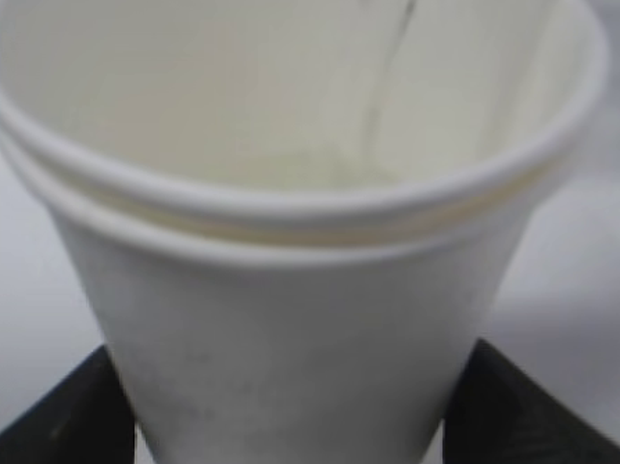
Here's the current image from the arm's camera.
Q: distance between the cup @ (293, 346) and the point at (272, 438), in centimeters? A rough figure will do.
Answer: 2 cm.
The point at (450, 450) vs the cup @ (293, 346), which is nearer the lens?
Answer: The cup @ (293, 346).
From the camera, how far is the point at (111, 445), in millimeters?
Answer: 104 mm.
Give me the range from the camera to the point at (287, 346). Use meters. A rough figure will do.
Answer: 0.08 m.
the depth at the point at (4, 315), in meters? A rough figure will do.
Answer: 0.21 m.
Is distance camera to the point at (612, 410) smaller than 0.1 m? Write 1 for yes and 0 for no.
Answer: 0
